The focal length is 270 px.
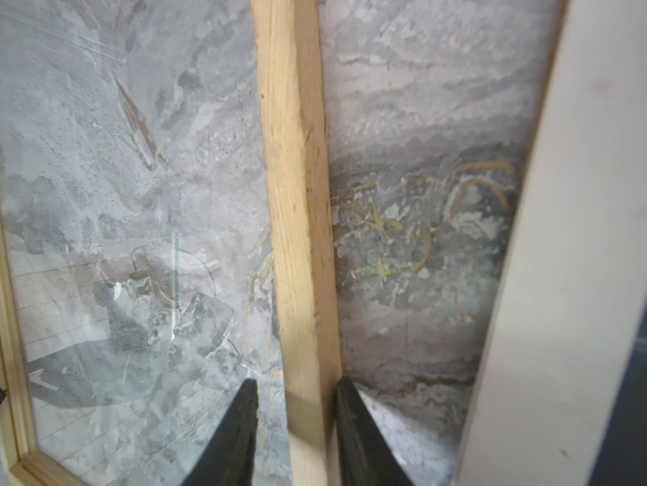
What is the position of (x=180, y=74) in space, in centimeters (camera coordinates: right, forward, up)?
(-6.6, 11.7, 7.3)

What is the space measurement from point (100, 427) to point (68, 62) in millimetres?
233

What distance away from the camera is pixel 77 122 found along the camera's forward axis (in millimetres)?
152

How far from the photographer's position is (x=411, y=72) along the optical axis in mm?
84

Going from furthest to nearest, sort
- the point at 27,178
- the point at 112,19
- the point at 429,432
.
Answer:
the point at 27,178, the point at 112,19, the point at 429,432

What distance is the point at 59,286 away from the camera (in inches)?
7.25

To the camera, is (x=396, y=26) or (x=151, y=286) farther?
(x=151, y=286)

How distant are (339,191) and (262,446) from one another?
113 mm

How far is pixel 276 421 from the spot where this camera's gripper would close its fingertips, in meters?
0.04

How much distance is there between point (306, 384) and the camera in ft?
0.28

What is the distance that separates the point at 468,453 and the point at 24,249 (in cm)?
31.9

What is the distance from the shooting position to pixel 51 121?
0.16 metres

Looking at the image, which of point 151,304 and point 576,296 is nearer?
point 576,296

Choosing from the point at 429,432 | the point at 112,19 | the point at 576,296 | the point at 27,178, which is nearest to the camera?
the point at 576,296

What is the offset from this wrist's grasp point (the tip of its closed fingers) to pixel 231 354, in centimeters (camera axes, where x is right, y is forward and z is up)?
(-3.3, 3.0, 0.0)

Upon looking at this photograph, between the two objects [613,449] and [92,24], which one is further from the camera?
[92,24]

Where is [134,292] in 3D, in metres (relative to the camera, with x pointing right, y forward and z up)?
(-0.111, 0.148, -0.027)

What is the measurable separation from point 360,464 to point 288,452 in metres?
0.07

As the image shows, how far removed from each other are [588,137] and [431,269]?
1.78 inches

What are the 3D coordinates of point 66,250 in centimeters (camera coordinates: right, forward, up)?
(-18.2, 17.4, -0.5)

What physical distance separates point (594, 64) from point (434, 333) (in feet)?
0.24

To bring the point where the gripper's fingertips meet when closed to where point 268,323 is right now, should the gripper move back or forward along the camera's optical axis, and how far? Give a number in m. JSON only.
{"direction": "forward", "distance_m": 0.020}

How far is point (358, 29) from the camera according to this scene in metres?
0.09

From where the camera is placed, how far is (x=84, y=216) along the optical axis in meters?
0.16

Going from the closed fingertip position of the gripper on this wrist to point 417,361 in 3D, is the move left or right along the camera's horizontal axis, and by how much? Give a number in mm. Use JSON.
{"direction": "right", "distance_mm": 42}

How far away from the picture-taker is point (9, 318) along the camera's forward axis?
0.22 metres

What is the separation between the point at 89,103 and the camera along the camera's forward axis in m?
0.14
